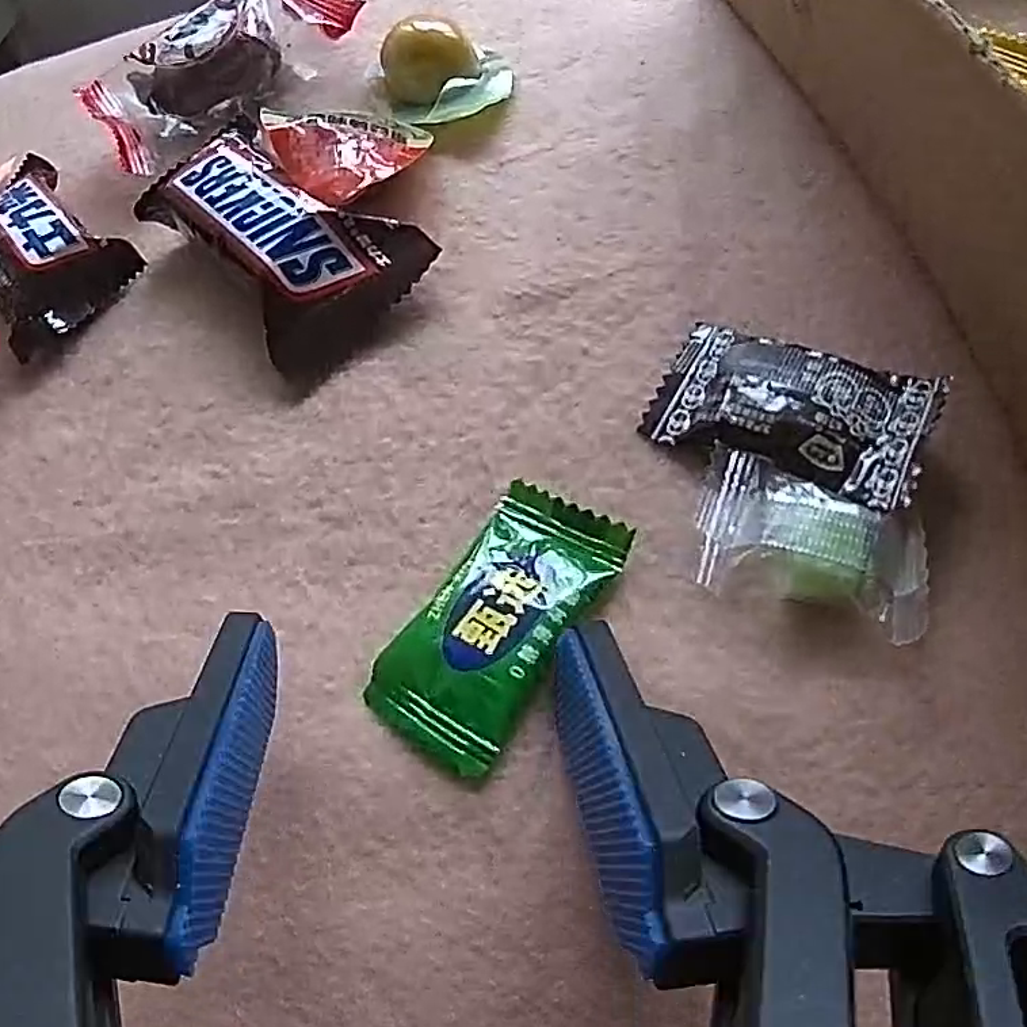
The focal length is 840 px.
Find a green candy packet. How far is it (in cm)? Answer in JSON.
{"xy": [492, 630], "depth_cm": 12.8}
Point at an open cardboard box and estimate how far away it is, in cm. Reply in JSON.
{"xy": [932, 34], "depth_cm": 9.7}
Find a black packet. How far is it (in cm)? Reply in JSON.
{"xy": [804, 407], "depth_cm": 12.8}
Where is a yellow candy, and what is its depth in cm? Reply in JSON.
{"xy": [431, 61], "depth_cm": 20.5}
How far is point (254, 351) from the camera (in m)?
0.183
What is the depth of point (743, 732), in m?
0.111
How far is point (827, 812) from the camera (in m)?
0.100
